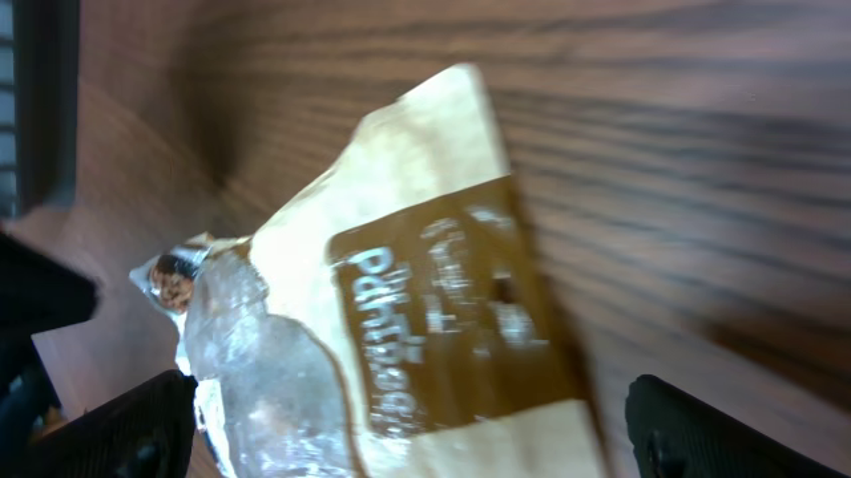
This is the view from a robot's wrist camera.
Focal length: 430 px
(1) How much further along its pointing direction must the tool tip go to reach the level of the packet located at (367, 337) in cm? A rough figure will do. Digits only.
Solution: 4
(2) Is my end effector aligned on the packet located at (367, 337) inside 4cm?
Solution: Yes.
